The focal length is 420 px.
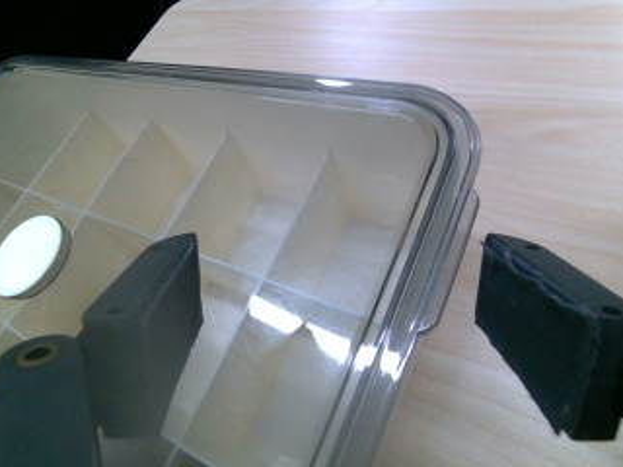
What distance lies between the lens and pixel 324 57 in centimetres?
29.2

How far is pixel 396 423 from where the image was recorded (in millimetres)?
169

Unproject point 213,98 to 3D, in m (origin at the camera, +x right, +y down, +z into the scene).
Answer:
(-0.044, -0.061, 0.189)

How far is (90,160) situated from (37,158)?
0.040 meters

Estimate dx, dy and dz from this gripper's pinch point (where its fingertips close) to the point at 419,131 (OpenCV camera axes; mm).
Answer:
(31, -41, 32)

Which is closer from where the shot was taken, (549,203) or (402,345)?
(402,345)

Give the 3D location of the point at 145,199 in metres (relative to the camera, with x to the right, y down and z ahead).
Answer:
(-0.095, -0.020, 0.239)

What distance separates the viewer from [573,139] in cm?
20.6

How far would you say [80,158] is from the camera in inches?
10.27

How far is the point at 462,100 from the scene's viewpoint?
0.238 meters

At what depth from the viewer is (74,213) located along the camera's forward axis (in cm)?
22.1

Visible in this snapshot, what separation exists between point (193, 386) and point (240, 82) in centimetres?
14.0

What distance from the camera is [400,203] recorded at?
191 millimetres

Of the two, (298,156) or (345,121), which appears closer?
(345,121)

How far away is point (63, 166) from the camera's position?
0.253 m

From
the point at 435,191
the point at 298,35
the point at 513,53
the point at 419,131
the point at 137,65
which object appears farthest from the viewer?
the point at 298,35

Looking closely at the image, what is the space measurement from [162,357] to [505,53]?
0.827ft

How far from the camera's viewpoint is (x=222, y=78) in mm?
181

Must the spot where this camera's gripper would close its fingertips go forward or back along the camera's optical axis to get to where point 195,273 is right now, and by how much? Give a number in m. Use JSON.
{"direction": "back", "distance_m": 0.019}

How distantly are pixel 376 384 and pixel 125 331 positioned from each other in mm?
62

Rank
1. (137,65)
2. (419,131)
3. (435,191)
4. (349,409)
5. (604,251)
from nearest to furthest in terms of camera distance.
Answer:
(349,409) → (435,191) → (419,131) → (604,251) → (137,65)

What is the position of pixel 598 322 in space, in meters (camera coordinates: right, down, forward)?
(0.044, 0.013, 0.065)

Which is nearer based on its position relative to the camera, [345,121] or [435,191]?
[435,191]

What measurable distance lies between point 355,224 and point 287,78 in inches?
3.18

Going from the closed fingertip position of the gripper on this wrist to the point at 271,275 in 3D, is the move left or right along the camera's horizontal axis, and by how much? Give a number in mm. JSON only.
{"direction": "left", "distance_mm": 22}

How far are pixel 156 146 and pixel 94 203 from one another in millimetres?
47

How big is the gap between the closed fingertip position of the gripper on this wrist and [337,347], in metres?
0.088
